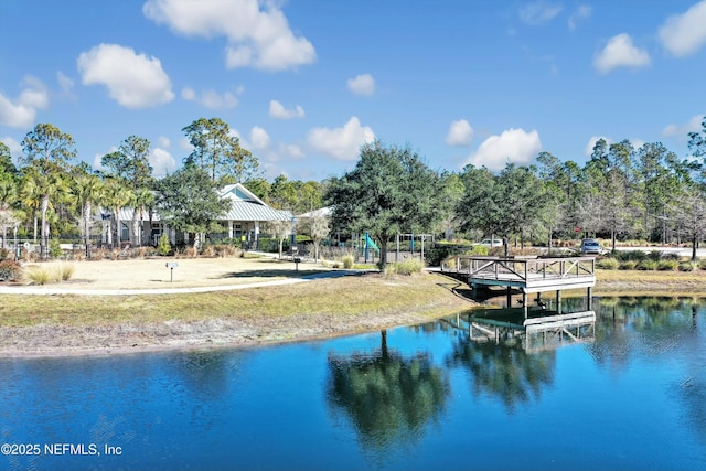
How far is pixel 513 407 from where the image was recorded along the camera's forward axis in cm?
1512

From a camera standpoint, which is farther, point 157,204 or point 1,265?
point 157,204

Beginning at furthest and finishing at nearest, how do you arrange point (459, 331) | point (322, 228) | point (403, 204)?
1. point (322, 228)
2. point (403, 204)
3. point (459, 331)

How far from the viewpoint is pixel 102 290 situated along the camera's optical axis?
84.7 feet

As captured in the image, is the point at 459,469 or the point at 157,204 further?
the point at 157,204

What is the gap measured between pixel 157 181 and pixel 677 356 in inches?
1801

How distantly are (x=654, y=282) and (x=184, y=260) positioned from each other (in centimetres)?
3560

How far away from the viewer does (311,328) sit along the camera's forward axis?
927 inches

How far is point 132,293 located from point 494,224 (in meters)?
27.5

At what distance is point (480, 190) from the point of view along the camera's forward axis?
43719 mm

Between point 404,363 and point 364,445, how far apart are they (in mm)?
7154

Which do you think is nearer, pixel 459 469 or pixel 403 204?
pixel 459 469

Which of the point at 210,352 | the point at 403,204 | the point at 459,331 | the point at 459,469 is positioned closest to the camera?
the point at 459,469

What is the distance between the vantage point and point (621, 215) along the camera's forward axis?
72.1 m

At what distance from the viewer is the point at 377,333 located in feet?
78.7

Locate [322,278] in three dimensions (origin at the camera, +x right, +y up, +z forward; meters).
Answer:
(-1.74, -2.47, 32.88)

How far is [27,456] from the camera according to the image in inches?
457

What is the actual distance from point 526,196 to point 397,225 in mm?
14294

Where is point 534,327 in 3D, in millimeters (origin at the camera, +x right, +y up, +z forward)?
(8240, -4157, 25984)

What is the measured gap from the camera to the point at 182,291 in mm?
26109

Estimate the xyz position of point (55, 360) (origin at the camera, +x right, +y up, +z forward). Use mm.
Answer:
(-9392, -3938, 18078)

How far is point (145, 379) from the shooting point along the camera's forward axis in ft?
53.5

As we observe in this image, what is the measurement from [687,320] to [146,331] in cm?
2457
